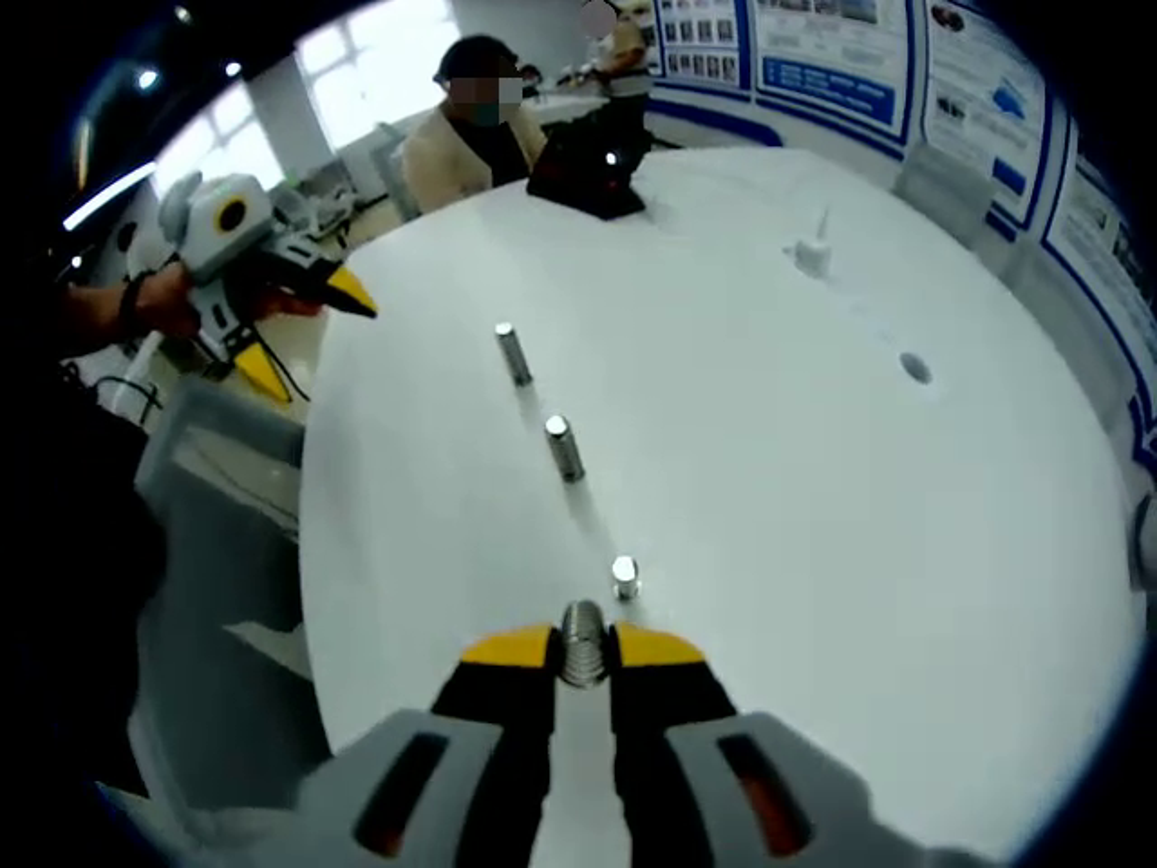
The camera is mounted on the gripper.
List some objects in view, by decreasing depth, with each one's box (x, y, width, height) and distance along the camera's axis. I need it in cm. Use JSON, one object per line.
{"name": "gray chair", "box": [371, 123, 50, 99], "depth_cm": 80.7}
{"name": "black electronic device", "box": [528, 107, 123, 114], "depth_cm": 44.3}

